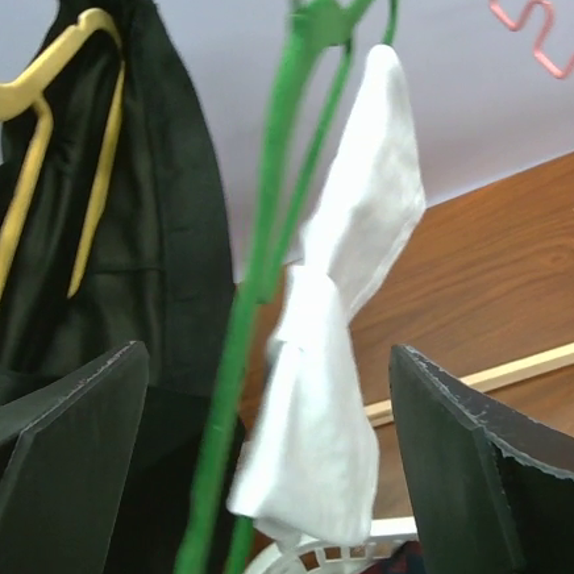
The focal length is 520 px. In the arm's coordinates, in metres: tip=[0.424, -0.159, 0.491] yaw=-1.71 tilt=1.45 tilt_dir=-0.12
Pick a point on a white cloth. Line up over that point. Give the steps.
White cloth: at (306, 479)
Spot straight below the gripper: (303, 451)
Offset right in the picture ≈ -0.001 m
Offset up in the picture ≈ -0.010 m
Picture right, in the arm's axes = (cos(yaw), sin(yaw)) = (cos(-1.71), sin(-1.71)) = (-0.139, -0.990)
Picture up, in the arm's axes = (-sin(yaw), cos(yaw)) = (0.990, -0.139)
Move = offset right × picture right + offset up × picture up = -0.001 × (-0.139, -0.990) + (-0.010) × (0.990, -0.139) = (-0.010, 0.002) m
Goal = tip + move = (0.424, -0.159) + (-0.010, 0.002) = (0.414, -0.157) m
Length of the move = √((-0.010)² + 0.002²) = 0.010 m
Lined up to begin with (within 0.02 m)? 0.010 < 0.02, so yes
